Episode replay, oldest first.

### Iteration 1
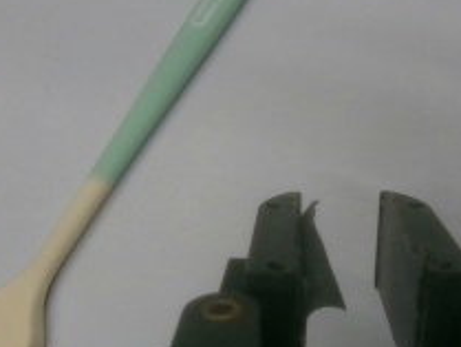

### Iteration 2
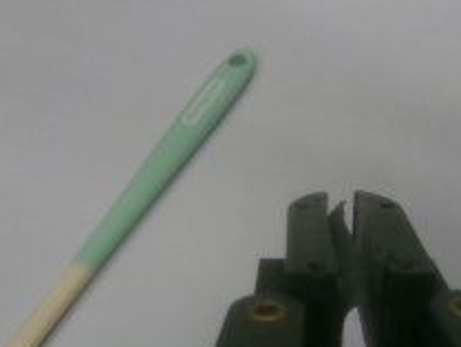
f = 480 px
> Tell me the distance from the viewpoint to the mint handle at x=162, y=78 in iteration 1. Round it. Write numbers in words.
Eighteen centimetres.
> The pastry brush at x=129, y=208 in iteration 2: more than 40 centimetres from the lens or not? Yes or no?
No.
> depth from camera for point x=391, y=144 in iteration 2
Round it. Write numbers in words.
Eighteen centimetres.
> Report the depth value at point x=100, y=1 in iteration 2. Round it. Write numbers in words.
Twenty-six centimetres.
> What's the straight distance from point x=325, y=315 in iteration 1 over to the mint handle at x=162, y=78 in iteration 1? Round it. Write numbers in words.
Ten centimetres.
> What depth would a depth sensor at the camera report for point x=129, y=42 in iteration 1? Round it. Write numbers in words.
Twenty centimetres.
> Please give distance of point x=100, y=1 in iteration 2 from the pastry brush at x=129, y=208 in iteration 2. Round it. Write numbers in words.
Thirteen centimetres.
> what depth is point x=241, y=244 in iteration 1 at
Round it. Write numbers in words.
Fifteen centimetres.
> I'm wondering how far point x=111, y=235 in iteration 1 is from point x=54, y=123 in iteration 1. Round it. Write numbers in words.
Six centimetres.
